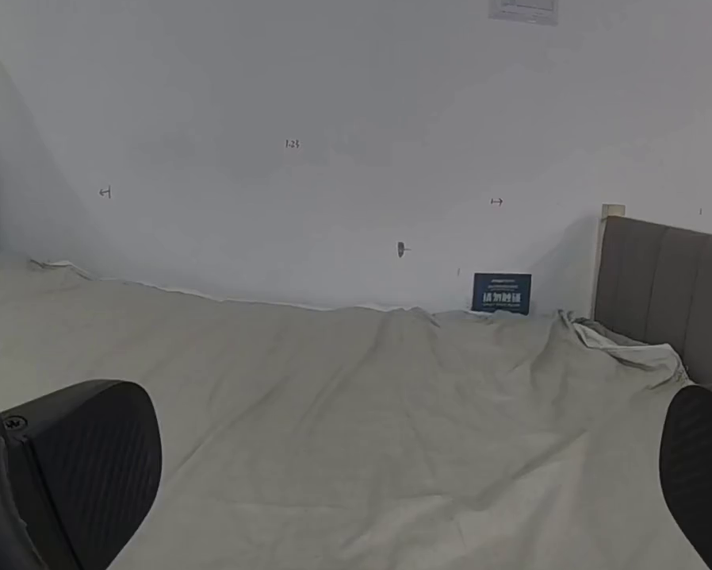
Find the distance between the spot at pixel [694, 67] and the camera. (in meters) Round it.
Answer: About 1.09 m
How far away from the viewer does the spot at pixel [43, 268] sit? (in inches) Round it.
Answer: About 49 in
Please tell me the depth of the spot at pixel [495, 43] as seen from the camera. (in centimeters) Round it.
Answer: About 114 cm
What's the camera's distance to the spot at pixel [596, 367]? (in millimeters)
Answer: About 820 mm
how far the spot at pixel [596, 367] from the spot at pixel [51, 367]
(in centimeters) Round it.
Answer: About 102 cm
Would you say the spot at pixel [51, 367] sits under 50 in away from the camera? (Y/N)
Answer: Y
